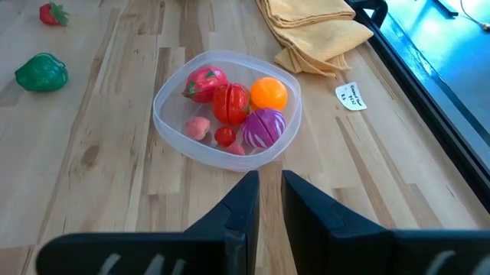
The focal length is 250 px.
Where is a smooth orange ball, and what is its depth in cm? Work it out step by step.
Pixel: (268, 91)
Edge pixels: (250, 91), (287, 95)
Span in the image = √((287 - 250)² + (95 - 91)²) = 37 px
Actual span ≈ 5.0 cm
Distance = focal length · actual span / span in the image = 250 · 5.0 / 37 = 33.8 cm
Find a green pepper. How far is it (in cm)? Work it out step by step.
Pixel: (41, 76)
Edge pixels: (26, 89), (60, 61)
Span in the image = √((60 - 26)² + (89 - 61)²) = 44 px
Actual span ≈ 5.9 cm
Distance = focal length · actual span / span in the image = 250 · 5.9 / 44 = 33.5 cm
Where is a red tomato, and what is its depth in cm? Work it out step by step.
Pixel: (225, 136)
Edge pixels: (216, 141), (233, 130)
Span in the image = √((233 - 216)² + (141 - 130)²) = 20 px
Actual span ≈ 2.6 cm
Distance = focal length · actual span / span in the image = 250 · 2.6 / 20 = 32.5 cm
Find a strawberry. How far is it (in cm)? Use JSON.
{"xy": [53, 15], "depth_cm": 44.6}
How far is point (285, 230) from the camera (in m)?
0.269
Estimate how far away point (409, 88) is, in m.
0.417
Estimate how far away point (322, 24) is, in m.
0.502
